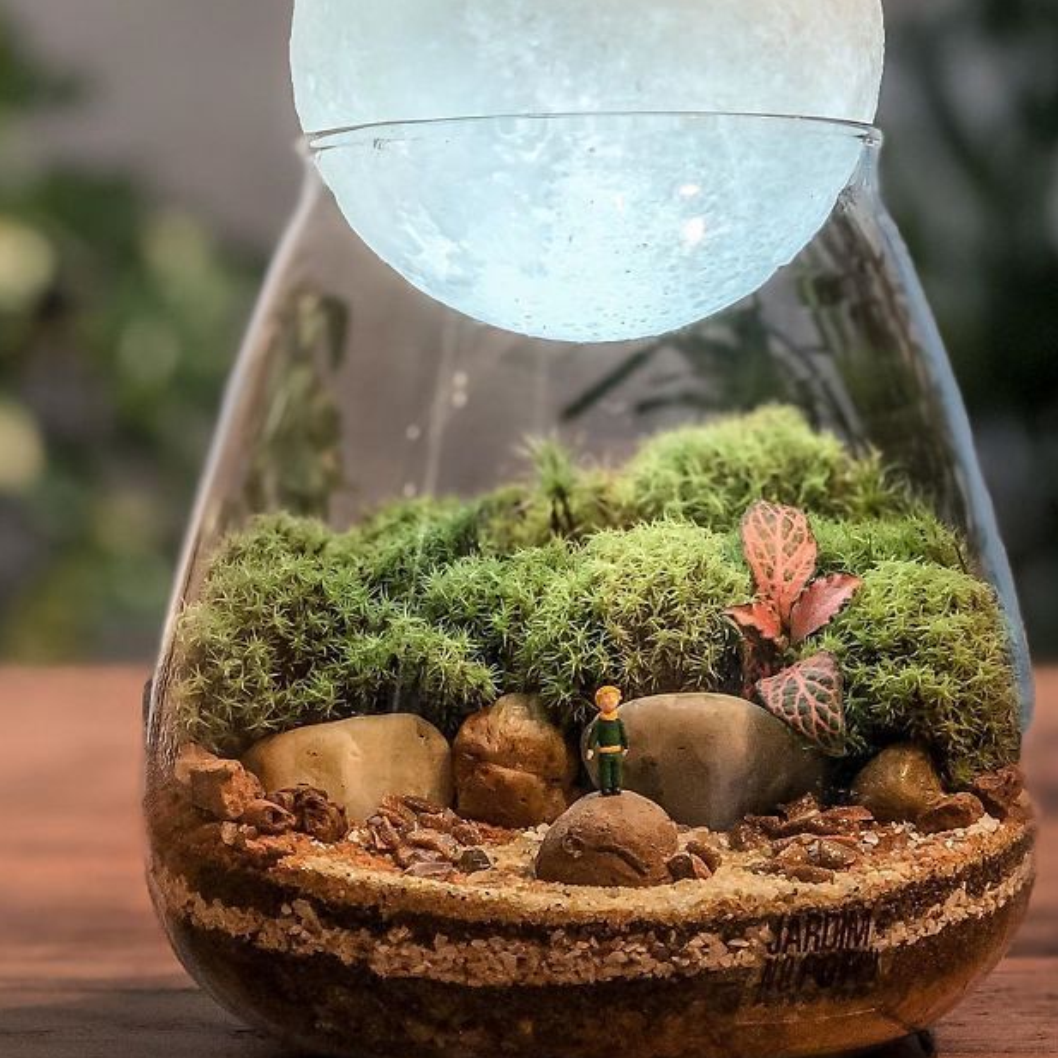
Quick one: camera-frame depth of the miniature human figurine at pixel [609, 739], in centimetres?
It's roughly 55.4 cm from the lens.

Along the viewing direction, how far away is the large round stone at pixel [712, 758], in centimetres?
About 55.7 cm.

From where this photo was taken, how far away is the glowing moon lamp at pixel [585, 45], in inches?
It's about 22.4 in away.

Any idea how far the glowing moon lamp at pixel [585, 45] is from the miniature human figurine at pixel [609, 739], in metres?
Best guess: 0.141 m.

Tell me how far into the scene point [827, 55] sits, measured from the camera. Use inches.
Roughly 23.2 in from the viewpoint.

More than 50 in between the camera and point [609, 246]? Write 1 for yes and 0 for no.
0

